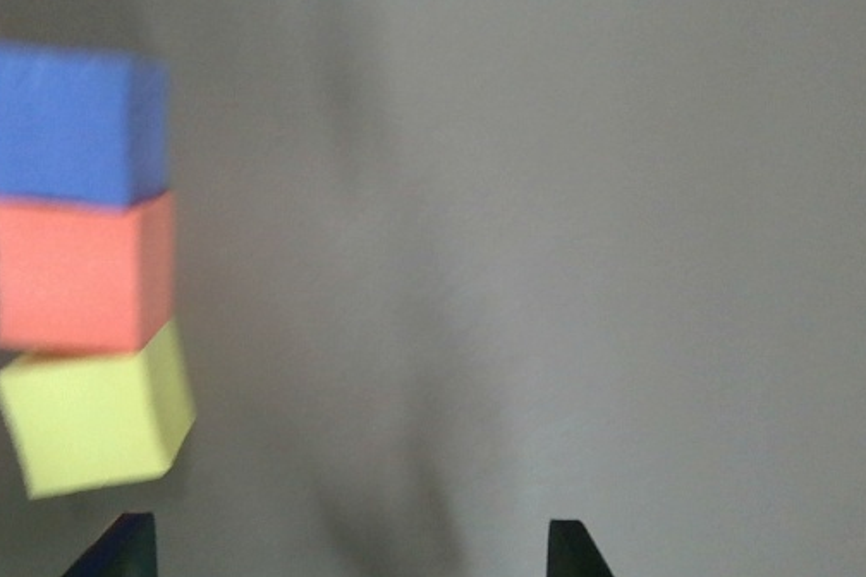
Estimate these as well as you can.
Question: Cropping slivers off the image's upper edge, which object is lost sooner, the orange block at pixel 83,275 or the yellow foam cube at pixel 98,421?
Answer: the orange block

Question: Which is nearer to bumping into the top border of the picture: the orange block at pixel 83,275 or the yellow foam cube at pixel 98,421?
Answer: the orange block

